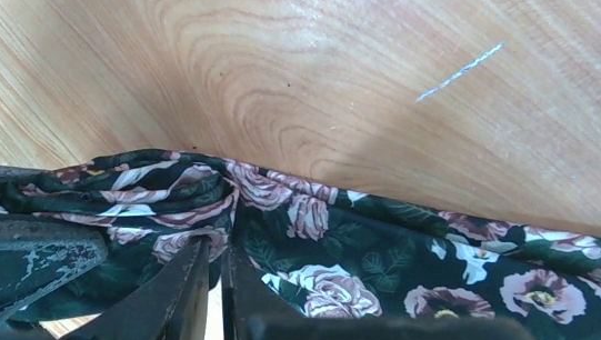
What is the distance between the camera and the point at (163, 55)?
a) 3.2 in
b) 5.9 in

b) 5.9 in

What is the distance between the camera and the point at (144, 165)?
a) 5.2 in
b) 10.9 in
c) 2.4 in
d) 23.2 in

a) 5.2 in

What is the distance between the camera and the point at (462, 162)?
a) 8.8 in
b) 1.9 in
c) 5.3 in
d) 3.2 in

c) 5.3 in

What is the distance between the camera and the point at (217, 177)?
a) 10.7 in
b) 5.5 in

b) 5.5 in

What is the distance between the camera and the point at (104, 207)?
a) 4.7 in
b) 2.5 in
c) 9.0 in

a) 4.7 in

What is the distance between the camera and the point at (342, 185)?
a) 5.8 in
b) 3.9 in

a) 5.8 in

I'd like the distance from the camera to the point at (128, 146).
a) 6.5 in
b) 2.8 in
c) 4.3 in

a) 6.5 in

